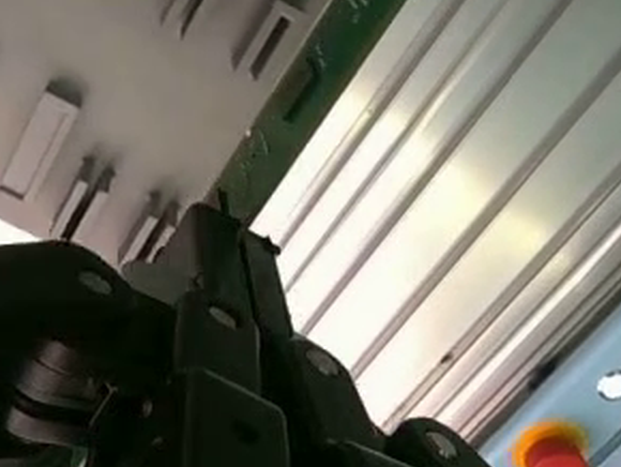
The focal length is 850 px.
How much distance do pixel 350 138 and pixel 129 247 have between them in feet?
0.381

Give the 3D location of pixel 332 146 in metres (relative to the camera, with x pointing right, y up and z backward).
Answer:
(0.009, 0.040, -0.415)

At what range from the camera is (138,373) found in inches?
4.45

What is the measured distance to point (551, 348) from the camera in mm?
480

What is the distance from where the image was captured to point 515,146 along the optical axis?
42.7cm

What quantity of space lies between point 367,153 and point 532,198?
0.086m

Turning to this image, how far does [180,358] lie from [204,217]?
0.057 meters

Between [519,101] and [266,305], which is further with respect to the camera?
[519,101]

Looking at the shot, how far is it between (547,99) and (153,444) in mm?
358

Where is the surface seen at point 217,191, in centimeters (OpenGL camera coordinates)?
(-2.1, 0.9, -19.2)

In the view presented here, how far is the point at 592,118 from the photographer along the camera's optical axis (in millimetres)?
426

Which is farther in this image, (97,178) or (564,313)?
(564,313)

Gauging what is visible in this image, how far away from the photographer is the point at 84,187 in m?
0.376

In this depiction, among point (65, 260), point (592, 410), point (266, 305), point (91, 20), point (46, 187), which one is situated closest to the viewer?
point (65, 260)

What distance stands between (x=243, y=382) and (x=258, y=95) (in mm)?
293

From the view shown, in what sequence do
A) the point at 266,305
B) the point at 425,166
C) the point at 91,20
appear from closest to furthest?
the point at 266,305 < the point at 91,20 < the point at 425,166

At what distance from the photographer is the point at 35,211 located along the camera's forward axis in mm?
401

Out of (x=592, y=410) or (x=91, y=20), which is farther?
(x=592, y=410)

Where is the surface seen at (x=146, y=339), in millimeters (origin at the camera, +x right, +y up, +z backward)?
(-23, -15, -119)

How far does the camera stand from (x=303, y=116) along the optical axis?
6.71 inches

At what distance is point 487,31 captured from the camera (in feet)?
1.317

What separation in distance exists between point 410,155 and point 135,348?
12.55 inches

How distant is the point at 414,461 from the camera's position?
0.406 ft
